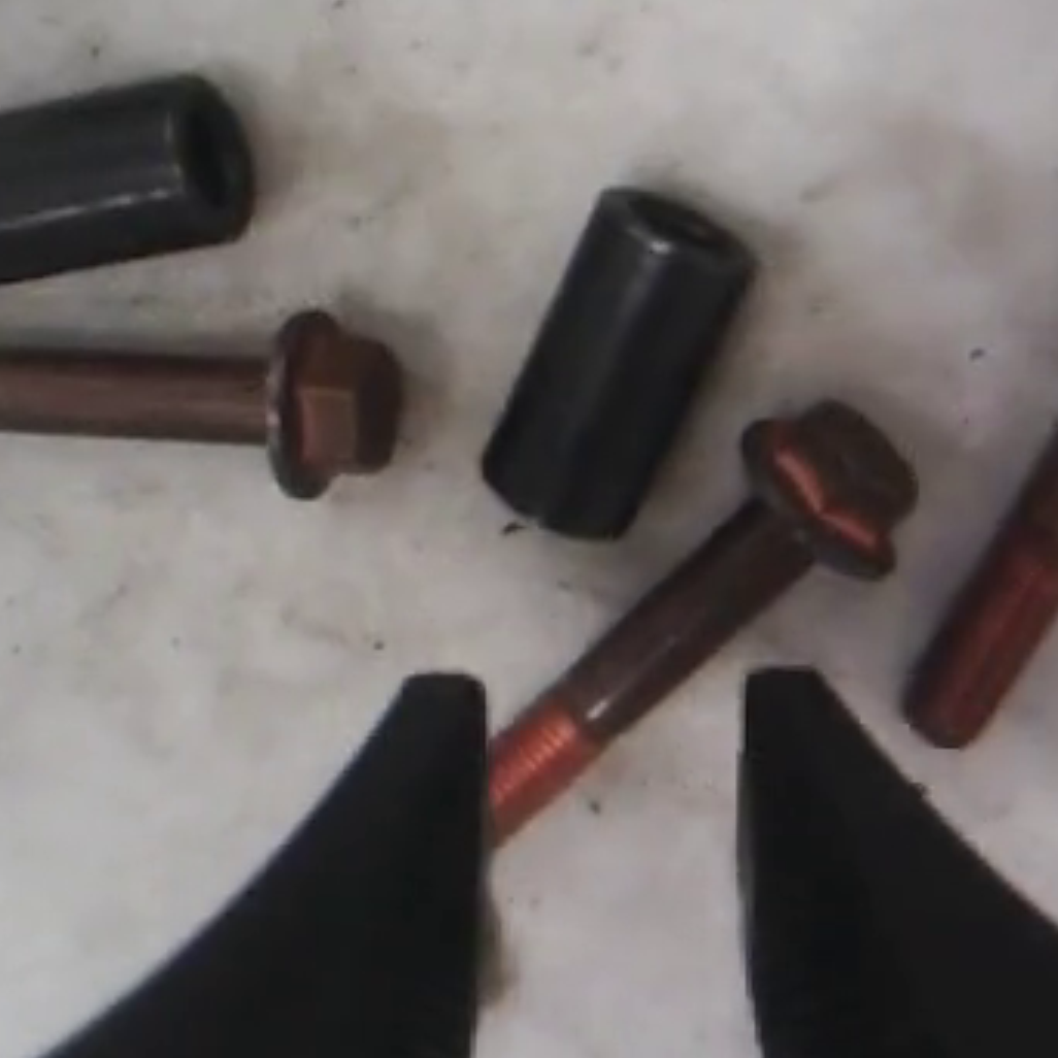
How far does the camera sit from the black sleeve at (623,357)? It's roughly 0.150 m from the lens.
What width must the gripper clear to close on the black sleeve at (623,357)? 0.017 m wide.
Determine the length of the black sleeve at (623,357). I'd put the black sleeve at (623,357) at 0.037 m.
